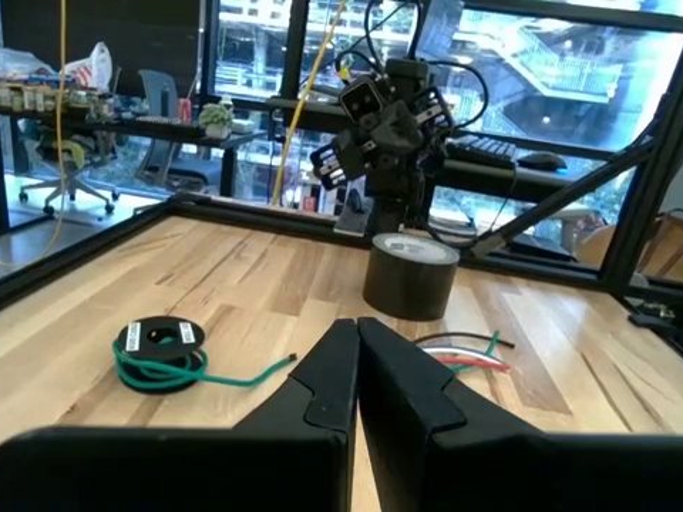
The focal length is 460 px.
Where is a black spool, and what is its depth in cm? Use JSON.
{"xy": [140, 339], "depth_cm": 37.1}
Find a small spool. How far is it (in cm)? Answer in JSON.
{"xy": [411, 268], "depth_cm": 51.8}
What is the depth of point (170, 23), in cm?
346.0
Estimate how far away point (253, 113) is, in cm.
361.8
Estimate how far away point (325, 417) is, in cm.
6.1
